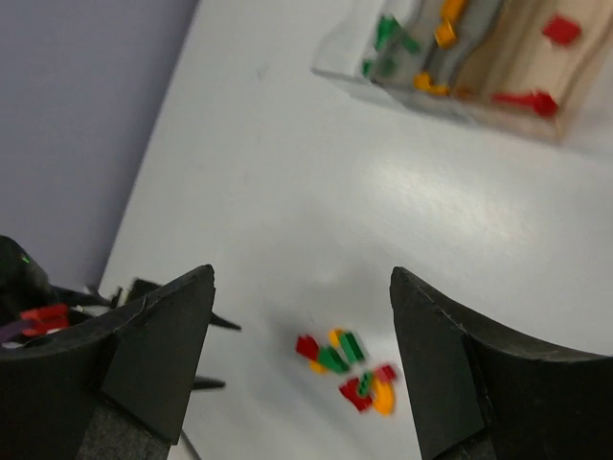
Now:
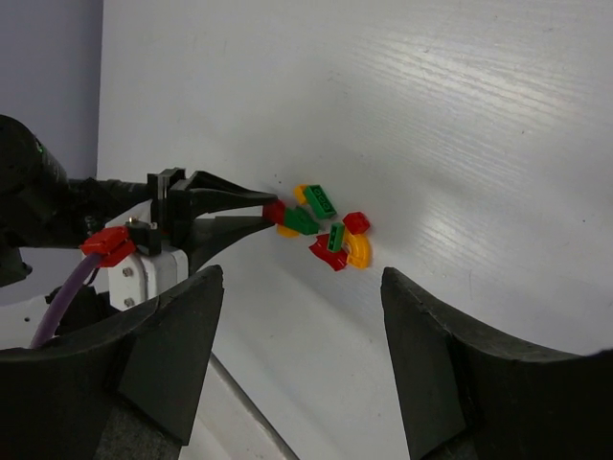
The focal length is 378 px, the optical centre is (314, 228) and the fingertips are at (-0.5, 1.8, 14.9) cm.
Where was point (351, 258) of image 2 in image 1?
[375, 404]
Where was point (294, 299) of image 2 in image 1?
[315, 433]
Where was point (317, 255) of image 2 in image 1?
[345, 395]
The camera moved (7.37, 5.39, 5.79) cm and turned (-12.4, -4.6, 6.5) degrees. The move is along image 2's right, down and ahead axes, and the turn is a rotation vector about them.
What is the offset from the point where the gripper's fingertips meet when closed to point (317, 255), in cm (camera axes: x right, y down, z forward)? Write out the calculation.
In image 1: (345, 395)
Lens distortion: small
Without the rotation = (345, 395) rotated by (12.4, 4.6, -6.5) degrees = (386, 300)
Shift in x = 386 - 317 = 69 px
Pixels from centre = 386 - 314 = 72 px
Depth = (focal length * move right - pixels from centre * move ahead) / shift = (378 * 7.37 - 72 * 5.79) / 69 = (2785.86 - 416.88) / 69 = 2368.98 / 69 = 34.3 cm
Right of the camera = (x - centre x) * depth / focal length = (317 - 314) * 34.3 / 378 = 0.3 cm
Down from the camera = (y - centre y) * depth / focal length = (255 - 228) * 34.3 / 378 = 2.4 cm
Offset = (right, down, depth) - fingertips = (0.3, 2.4, 34.3) - (-0.5, 1.8, 14.9) = (0.8, 0.6, 19.4) cm
Is that point where the fingertips would close? no
